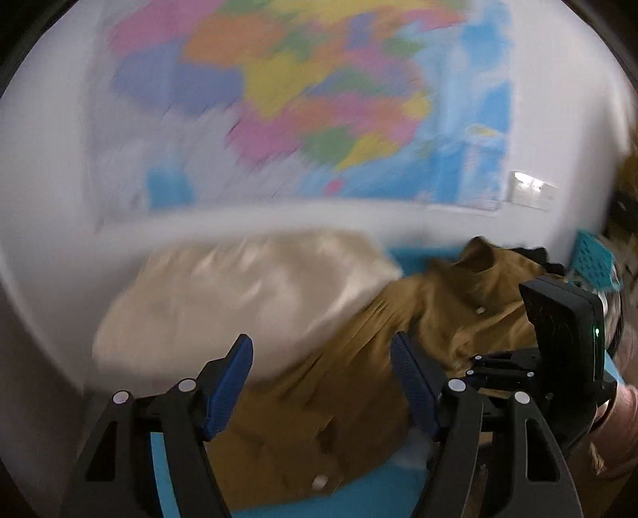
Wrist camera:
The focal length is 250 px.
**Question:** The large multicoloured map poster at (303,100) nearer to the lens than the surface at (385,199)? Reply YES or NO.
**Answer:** YES

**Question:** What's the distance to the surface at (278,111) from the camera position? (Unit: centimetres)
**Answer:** around 33.2 centimetres

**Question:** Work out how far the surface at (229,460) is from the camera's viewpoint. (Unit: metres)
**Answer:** around 0.164 metres

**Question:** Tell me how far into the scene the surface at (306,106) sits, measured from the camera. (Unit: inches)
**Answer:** around 13.1 inches

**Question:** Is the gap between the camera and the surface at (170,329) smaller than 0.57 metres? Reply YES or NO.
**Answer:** YES

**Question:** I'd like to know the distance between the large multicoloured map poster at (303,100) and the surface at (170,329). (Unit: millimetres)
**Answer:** around 386 millimetres

